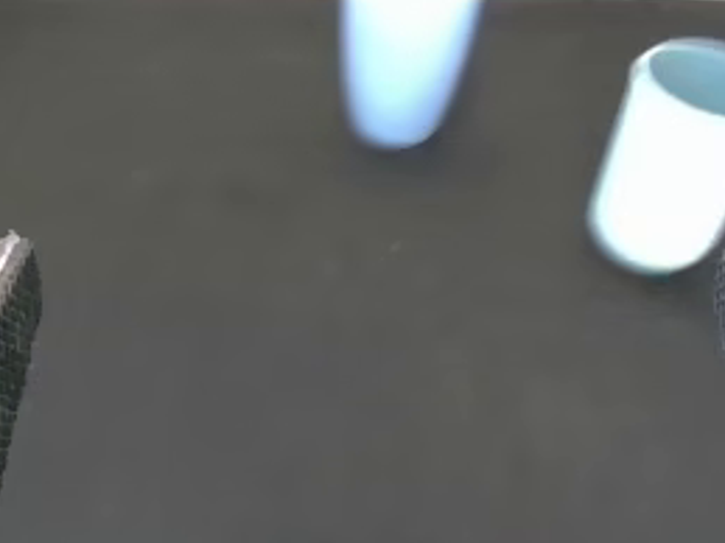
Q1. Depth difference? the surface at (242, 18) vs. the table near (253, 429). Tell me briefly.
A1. 29 centimetres, approximately.

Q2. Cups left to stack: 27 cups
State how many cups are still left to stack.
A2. There are 27 cups left to stack.

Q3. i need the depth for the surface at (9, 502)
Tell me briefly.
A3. The depth is 35 centimetres.

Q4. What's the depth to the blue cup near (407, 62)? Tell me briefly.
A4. It's roughly 51 centimetres from the lens.

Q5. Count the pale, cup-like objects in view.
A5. There are two pale, cup-like objects.

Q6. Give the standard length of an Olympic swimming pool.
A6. 50 metres

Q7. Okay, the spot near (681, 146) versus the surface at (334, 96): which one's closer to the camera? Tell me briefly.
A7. The spot near (681, 146).

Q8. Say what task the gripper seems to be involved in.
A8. Picking up or arranging cups

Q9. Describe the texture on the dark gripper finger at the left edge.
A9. It has a bumpy, grid-like texture.

